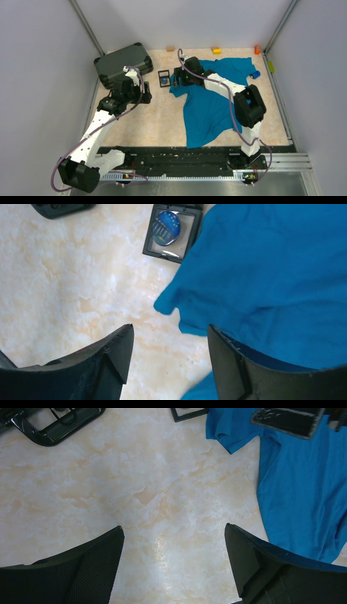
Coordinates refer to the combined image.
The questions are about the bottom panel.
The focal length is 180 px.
Question: how far ahead along the gripper direction is the shirt at pixel x=294, y=485
(in centimeters)
Answer: Approximately 19.2 cm.

Question: distance left right from fingers to the shirt at pixel x=294, y=485? (in centimeters)
Answer: Right: 25.1 cm.

